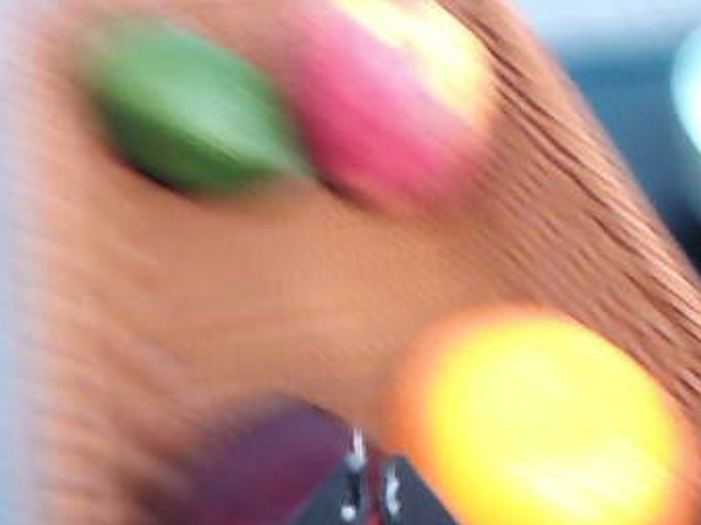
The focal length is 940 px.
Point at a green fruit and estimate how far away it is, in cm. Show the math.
Location: (191, 108)
Opposite edges: (158, 180), (229, 52)
Span in the image = √((229 - 158)² + (180 - 52)²) = 146 px
Real span ≈ 5.6 cm
Distance from the camera = focal length × real span / span in the image = 940 × 5.6 / 146 = 36.1 cm
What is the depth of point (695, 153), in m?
0.357
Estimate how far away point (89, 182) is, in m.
0.320
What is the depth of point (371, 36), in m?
0.346
